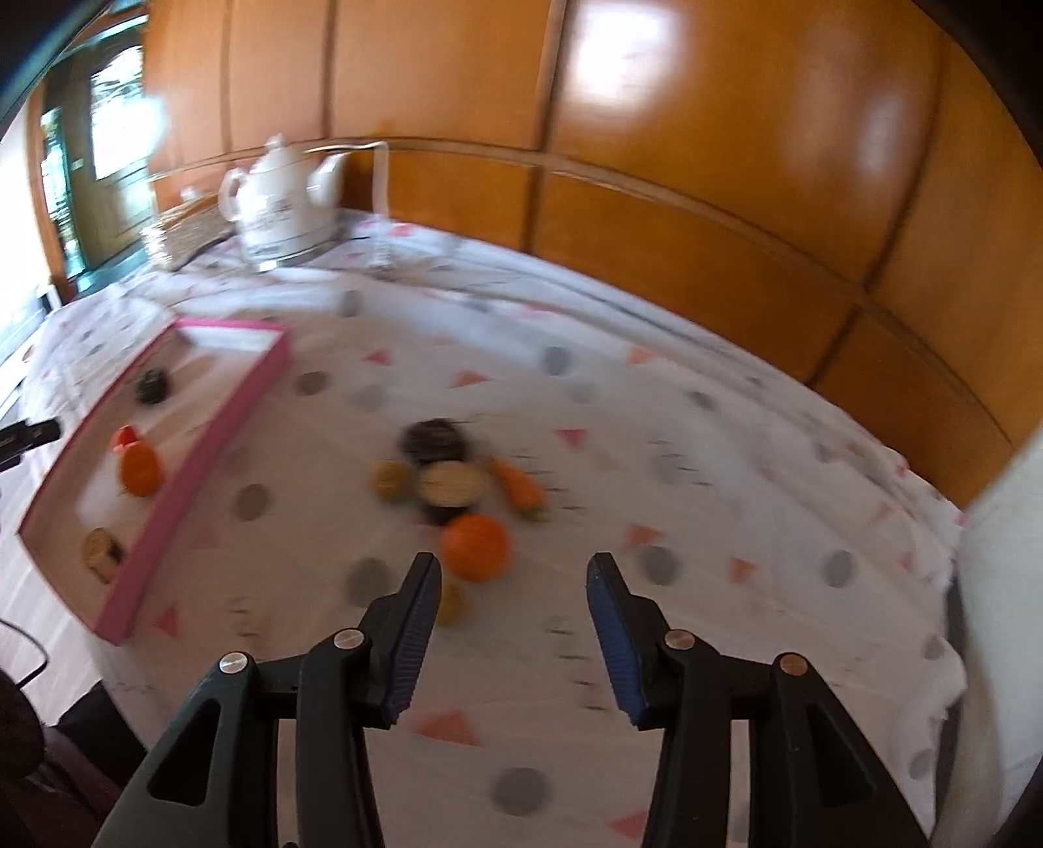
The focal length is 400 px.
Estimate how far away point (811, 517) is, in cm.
24.6
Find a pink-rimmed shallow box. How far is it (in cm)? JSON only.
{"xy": [219, 366], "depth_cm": 29.9}
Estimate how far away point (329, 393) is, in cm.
29.6
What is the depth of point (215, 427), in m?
0.229
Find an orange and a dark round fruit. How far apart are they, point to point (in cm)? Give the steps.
Orange: pixel (472, 543), depth ~ 20.7 cm
Dark round fruit: pixel (432, 439), depth ~ 25.1 cm
Offset across the image ~ 6.3 cm
Depth offset = 25.1 - 20.7 = 4.4 cm
Straight-line distance = sqrt(offset across the image**2 + depth offset**2) = sqrt(6.3**2 + 4.4**2) = 7.7 cm
